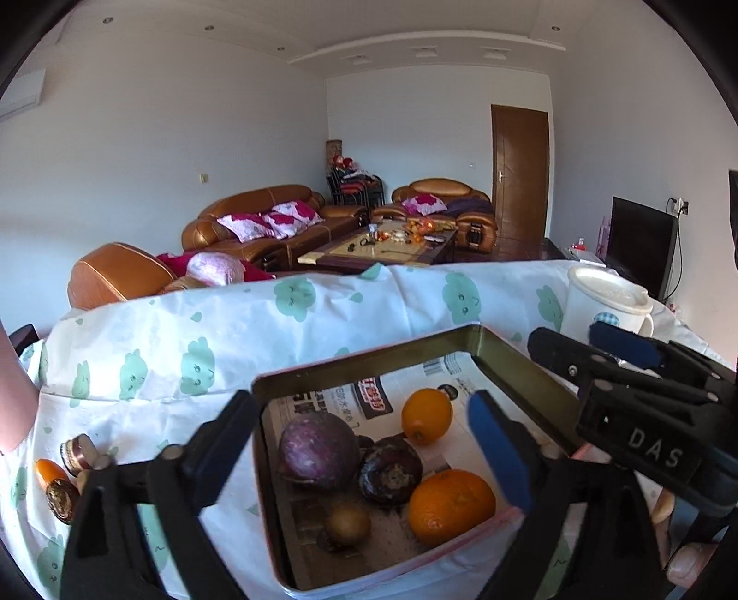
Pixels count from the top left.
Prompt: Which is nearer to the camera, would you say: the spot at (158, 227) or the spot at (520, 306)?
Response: spot at (520, 306)

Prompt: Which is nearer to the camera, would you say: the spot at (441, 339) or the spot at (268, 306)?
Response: spot at (441, 339)

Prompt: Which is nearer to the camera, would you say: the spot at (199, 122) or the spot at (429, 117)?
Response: spot at (199, 122)

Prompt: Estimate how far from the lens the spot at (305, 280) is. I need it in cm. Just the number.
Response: 30.6

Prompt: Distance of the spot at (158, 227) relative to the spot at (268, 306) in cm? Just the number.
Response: 248.0

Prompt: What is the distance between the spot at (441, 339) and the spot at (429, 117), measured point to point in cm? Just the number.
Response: 441.0

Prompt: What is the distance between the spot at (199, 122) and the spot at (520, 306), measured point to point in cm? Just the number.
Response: 309.6

